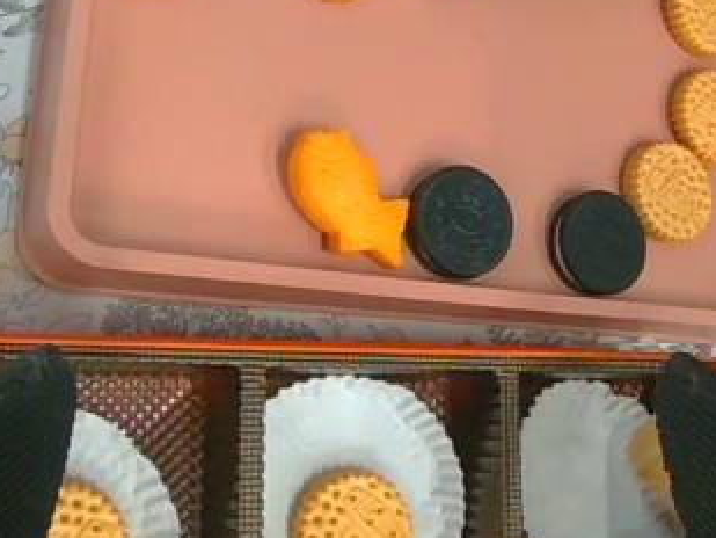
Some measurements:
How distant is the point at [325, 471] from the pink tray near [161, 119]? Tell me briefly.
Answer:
roughly 14.7 centimetres
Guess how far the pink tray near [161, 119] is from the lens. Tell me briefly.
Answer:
Its depth is about 37.0 centimetres.
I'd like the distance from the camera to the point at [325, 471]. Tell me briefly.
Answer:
The point at [325, 471] sits about 38.6 centimetres away.
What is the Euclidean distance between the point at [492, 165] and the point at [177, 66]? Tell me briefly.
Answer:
Estimated: 14.0 centimetres.
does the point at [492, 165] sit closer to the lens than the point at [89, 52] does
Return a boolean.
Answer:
False
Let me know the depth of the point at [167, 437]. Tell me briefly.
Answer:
It's about 36.4 centimetres away.
